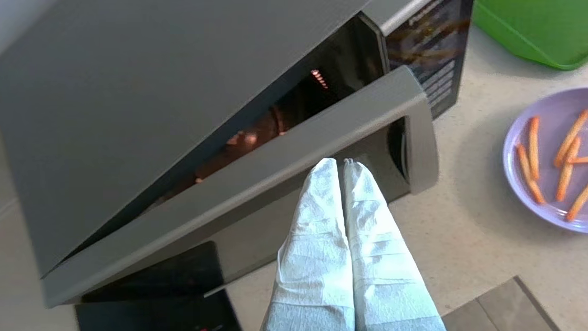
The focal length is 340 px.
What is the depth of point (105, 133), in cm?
29.7
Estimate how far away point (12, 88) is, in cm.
36.2
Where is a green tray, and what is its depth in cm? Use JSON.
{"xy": [555, 32], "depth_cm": 48.8}
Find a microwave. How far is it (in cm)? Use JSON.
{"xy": [175, 104], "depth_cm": 27.5}
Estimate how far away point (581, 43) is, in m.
0.475
